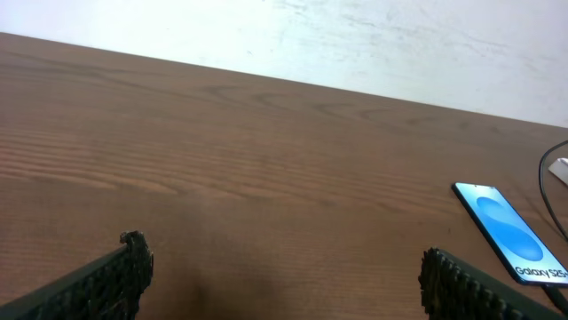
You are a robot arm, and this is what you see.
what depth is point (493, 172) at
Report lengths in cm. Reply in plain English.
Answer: Point (493, 172) has a depth from the camera of 49.0 centimetres.
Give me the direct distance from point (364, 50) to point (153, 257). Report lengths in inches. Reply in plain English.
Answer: As the crow flies, point (364, 50) to point (153, 257) is 20.8 inches.
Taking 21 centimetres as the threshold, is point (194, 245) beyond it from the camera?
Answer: Yep.
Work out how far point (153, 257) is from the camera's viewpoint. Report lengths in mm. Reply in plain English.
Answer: The range from the camera to point (153, 257) is 248 millimetres.
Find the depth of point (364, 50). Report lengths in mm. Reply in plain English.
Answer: The distance from the camera to point (364, 50) is 582 millimetres.
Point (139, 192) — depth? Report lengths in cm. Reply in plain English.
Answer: The depth of point (139, 192) is 29.9 centimetres.
